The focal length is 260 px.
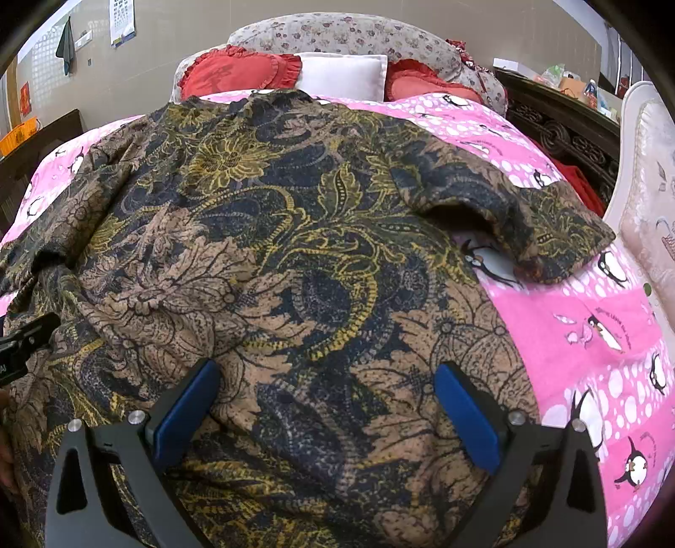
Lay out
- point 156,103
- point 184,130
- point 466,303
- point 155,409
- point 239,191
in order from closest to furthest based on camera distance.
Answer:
point 155,409 → point 466,303 → point 239,191 → point 184,130 → point 156,103

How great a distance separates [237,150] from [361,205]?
5.19 inches

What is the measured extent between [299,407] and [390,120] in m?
0.294

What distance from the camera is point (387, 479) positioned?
73 mm

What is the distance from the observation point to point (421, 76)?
2.038 feet

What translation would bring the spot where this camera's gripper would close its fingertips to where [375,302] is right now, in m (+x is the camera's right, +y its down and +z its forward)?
(0.023, -0.029, 0.000)

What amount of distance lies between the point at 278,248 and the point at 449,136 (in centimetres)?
28.9

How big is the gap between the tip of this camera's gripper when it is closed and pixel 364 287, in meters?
0.041

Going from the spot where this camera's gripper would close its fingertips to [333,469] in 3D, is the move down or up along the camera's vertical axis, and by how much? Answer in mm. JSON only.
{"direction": "down", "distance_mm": 28}

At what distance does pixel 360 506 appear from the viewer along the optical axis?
0.220 ft

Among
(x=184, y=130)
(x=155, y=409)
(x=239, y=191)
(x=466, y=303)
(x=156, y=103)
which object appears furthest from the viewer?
(x=156, y=103)

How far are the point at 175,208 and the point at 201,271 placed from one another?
80 millimetres

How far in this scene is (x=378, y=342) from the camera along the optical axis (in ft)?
0.378

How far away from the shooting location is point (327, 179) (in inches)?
7.55

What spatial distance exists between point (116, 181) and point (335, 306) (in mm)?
261

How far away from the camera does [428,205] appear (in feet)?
0.466

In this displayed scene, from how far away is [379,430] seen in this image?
0.087m

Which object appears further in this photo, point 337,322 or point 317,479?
point 337,322

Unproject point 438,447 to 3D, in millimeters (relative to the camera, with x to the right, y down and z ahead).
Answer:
(45, 65, 84)

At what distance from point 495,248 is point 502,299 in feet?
0.162

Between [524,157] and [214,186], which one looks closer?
[214,186]

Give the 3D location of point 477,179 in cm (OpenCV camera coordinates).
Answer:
(9.0, -6.5, 12.6)

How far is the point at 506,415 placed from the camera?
0.064 metres

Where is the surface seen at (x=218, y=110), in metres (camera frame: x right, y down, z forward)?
(-0.132, -0.214, 0.239)

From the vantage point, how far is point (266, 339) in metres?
0.112

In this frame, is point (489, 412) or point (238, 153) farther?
point (238, 153)

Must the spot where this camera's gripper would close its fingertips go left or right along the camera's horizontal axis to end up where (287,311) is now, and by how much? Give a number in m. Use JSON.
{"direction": "left", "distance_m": 0.021}
